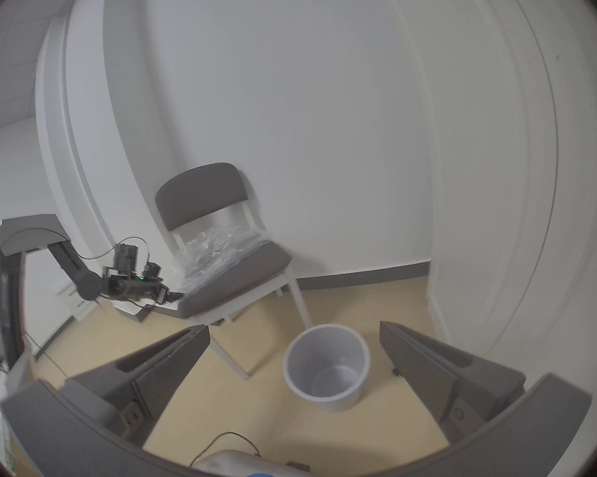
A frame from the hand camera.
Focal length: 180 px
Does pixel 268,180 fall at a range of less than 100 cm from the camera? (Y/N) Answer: Y
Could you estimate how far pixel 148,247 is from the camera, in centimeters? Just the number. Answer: 78
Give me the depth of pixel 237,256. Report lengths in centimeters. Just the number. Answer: 60
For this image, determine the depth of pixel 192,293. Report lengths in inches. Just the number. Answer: 19
